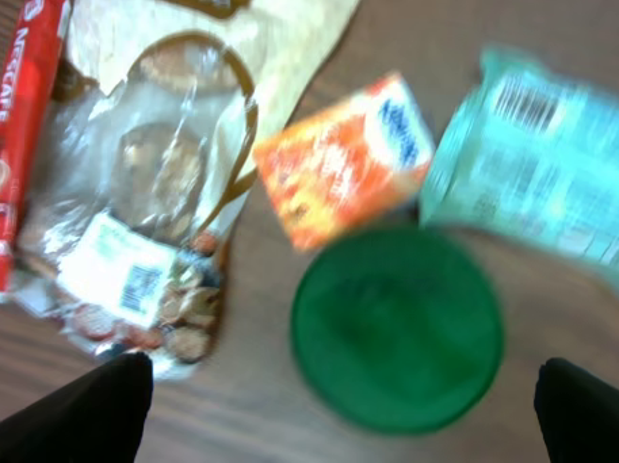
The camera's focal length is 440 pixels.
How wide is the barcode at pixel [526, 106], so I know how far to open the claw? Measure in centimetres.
1.6cm
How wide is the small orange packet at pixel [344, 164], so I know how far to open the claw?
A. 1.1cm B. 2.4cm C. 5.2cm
C
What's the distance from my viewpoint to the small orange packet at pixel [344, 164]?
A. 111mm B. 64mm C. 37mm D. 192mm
D
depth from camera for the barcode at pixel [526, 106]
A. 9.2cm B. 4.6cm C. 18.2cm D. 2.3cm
C
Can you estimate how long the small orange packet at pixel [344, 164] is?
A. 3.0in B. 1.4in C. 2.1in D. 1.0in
A
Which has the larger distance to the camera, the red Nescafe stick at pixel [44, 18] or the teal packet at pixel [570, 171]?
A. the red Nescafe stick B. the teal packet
A
